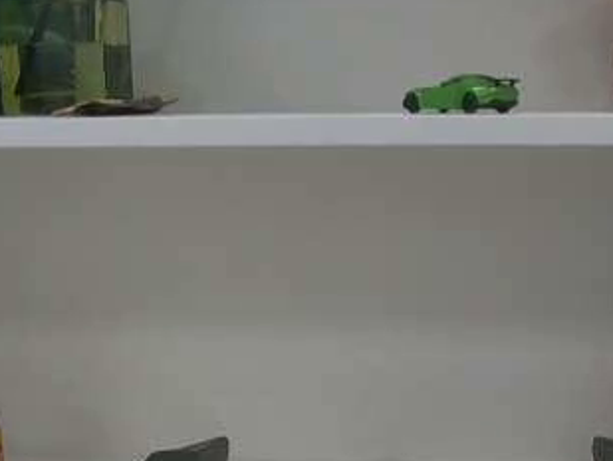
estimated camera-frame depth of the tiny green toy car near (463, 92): 495 mm
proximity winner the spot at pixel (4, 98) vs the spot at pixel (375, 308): the spot at pixel (4, 98)
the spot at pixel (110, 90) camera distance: 614 mm
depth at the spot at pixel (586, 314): 706 mm
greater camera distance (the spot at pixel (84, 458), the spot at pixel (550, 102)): the spot at pixel (84, 458)
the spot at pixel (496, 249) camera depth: 709 mm
